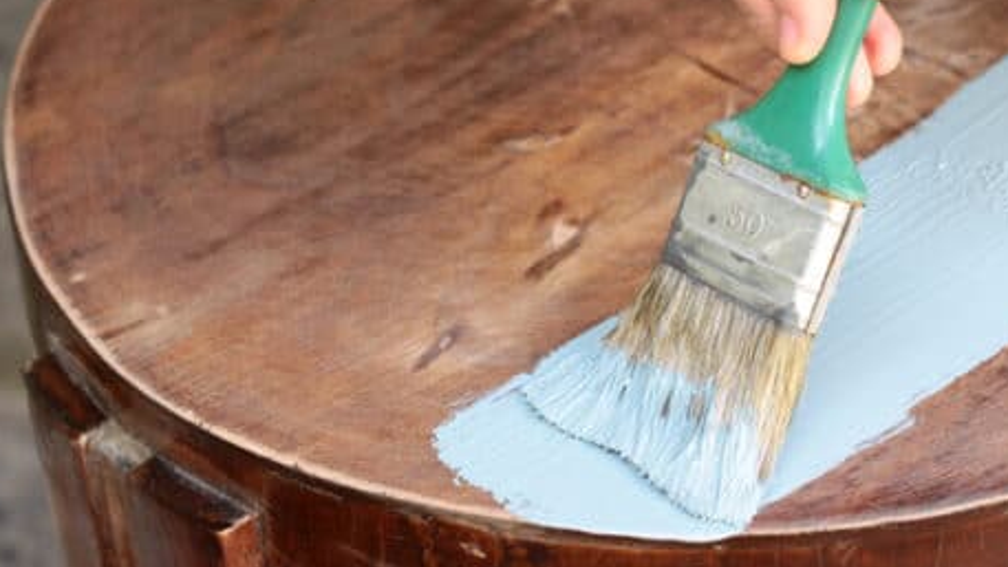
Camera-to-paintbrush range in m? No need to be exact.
About 0.87 meters
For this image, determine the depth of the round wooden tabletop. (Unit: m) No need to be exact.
About 0.97 meters
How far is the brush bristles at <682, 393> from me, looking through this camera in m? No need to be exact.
About 0.87 meters
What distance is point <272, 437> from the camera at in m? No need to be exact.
About 0.86 meters
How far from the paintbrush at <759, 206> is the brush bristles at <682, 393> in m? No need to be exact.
About 0.05 meters
